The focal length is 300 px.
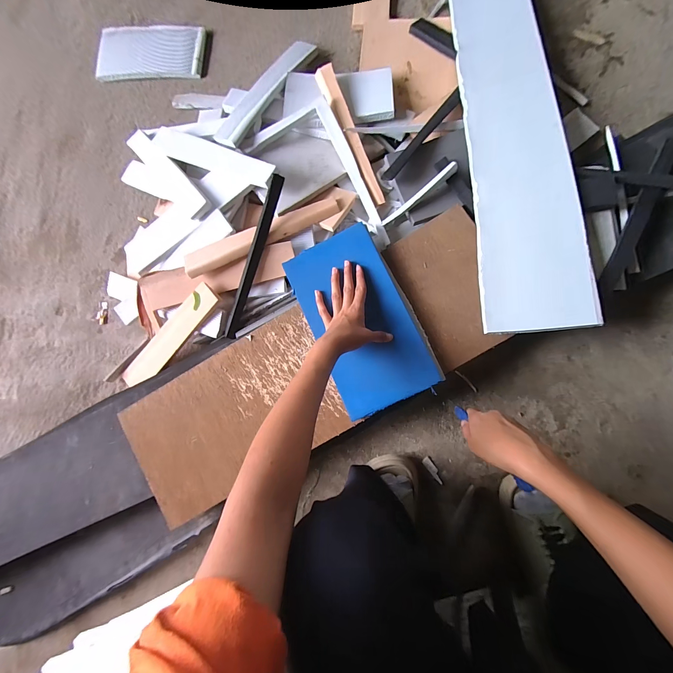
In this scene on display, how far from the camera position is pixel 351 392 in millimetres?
475

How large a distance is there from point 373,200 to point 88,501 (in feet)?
2.443

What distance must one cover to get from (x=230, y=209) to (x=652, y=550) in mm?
670

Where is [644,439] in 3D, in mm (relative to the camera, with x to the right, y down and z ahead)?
(501, 168, 496)

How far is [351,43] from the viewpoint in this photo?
62.3 centimetres

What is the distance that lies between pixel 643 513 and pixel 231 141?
2.792ft

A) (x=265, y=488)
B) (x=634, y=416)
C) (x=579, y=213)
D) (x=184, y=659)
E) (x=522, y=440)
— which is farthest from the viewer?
(x=634, y=416)

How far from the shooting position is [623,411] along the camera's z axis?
1.647 feet

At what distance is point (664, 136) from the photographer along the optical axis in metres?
0.474

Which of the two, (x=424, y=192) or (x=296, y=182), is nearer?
(x=424, y=192)

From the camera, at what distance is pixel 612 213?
465 millimetres

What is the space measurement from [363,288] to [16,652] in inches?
38.61

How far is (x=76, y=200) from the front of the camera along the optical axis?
67.5 cm

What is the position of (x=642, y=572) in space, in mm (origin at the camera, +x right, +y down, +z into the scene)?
(237, 183, 236)

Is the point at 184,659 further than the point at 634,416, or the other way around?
the point at 634,416

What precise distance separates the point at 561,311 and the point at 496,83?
39.2 centimetres

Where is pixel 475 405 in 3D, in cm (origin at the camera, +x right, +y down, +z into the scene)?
(24.7, 12.2, 53.9)

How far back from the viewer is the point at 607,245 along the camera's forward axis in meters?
0.452

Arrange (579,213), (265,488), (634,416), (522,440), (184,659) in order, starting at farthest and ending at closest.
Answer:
(634,416)
(579,213)
(522,440)
(265,488)
(184,659)

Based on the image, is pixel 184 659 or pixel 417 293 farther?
pixel 417 293

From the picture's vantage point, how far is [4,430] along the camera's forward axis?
0.645 m

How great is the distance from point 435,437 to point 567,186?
44.3cm

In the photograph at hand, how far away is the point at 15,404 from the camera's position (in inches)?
25.43
